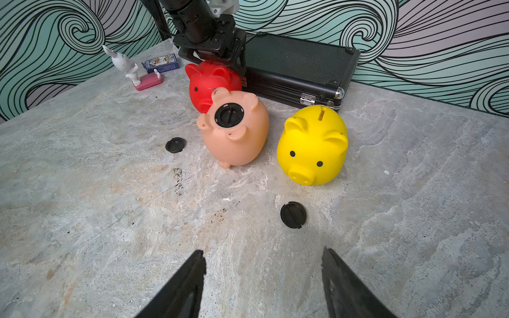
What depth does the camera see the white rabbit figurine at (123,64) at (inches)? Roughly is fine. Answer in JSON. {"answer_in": 17}
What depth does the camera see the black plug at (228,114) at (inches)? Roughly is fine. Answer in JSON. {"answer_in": 11}
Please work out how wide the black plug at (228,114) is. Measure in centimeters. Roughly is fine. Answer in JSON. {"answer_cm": 4}
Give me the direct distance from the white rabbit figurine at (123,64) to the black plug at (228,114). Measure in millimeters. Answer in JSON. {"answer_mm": 355}
